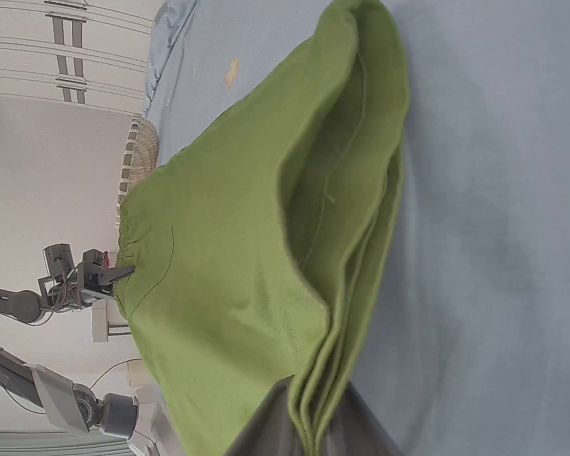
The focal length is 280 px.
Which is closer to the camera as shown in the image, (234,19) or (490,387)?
(490,387)

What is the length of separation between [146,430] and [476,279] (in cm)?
58.6

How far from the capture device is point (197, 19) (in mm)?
520

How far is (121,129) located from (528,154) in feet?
10.318

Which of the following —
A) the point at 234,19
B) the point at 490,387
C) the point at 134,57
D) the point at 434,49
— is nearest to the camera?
the point at 490,387

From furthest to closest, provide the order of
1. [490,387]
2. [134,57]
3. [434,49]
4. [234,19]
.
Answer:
[134,57]
[234,19]
[434,49]
[490,387]

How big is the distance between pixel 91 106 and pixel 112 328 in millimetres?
2530

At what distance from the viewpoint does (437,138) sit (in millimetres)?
84

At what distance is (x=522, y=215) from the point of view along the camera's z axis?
61 mm

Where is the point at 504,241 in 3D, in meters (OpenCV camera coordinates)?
(0.061, 0.004, 0.065)

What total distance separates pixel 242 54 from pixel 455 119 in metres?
0.235

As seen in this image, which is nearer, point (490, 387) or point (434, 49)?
point (490, 387)

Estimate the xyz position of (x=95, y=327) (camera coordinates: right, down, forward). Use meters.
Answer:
(-2.248, 1.145, 2.851)

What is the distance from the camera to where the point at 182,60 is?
1.854 ft

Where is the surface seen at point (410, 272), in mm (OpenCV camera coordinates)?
(43, 15, 90)

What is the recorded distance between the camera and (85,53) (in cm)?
141.6

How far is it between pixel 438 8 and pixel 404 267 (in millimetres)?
102

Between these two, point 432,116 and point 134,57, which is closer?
point 432,116

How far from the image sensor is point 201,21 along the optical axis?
47.3 centimetres

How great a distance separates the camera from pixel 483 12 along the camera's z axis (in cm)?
6.8

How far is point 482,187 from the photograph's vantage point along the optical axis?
0.071 m

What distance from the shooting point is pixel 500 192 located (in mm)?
66

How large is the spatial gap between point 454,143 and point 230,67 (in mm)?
264
